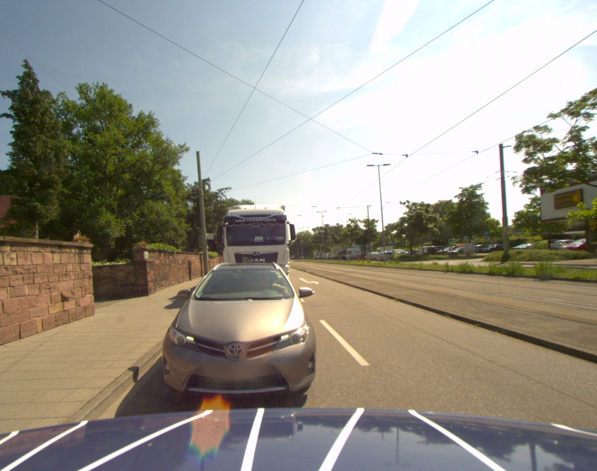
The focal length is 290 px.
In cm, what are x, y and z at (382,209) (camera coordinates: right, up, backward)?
(803, 244, -3090)

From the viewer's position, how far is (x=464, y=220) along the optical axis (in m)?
44.0

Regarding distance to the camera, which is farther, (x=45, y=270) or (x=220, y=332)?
(x=45, y=270)

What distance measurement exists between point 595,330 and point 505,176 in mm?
27248

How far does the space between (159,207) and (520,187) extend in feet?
103

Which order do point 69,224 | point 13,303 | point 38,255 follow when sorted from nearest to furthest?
point 13,303 < point 38,255 < point 69,224

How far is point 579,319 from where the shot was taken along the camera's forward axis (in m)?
6.98

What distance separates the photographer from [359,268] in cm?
3008

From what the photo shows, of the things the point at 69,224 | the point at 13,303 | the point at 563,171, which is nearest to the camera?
the point at 13,303

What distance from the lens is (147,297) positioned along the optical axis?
11541mm

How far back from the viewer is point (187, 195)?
42.0m

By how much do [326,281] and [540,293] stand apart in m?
10.2

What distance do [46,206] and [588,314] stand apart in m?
19.4

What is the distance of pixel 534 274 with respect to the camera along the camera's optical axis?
14064 millimetres

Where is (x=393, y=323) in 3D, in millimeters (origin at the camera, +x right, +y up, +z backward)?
(2191, -2135, -7208)

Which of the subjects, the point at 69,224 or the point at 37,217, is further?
the point at 69,224

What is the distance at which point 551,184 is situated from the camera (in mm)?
23394

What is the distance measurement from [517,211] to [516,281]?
52.7m

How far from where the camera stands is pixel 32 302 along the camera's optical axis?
5227 mm

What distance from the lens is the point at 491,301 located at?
9.37 m

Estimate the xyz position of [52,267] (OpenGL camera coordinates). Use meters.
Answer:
(-5.57, -0.70, -5.94)

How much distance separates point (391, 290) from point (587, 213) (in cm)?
2301

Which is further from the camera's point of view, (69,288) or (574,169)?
(574,169)
